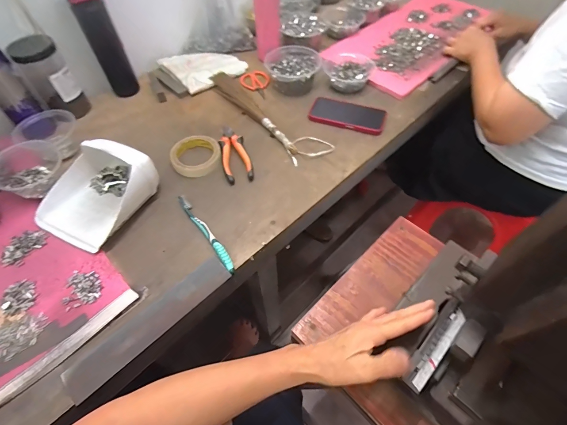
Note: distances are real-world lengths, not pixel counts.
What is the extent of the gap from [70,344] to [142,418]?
0.190 metres

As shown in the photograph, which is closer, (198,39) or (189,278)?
(189,278)

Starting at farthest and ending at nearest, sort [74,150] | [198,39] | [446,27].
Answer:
[446,27] → [198,39] → [74,150]

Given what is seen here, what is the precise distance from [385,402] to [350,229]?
795 millimetres

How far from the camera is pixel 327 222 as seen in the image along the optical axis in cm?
134.5

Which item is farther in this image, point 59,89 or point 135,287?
point 59,89

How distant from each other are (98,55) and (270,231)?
0.577 metres

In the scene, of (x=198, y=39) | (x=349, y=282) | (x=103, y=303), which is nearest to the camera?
(x=103, y=303)

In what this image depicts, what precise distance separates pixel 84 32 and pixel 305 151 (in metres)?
0.545

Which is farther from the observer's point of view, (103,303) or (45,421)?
(103,303)

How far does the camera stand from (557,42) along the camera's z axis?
55.0cm

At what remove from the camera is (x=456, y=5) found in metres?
0.966

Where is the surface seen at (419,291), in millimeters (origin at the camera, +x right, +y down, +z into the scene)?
(187, 109, 424)

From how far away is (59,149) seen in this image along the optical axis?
0.629 metres

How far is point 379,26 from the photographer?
912mm

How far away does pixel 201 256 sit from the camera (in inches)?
19.72

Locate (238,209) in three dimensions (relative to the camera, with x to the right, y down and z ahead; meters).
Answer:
(-0.082, -0.005, 0.560)

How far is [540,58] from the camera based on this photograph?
0.571 meters

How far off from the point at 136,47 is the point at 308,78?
439mm

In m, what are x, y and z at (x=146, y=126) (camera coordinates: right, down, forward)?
(-0.305, -0.192, 0.686)

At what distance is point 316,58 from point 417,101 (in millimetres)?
267

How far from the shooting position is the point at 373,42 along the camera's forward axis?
0.848 metres

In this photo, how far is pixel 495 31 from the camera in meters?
0.822
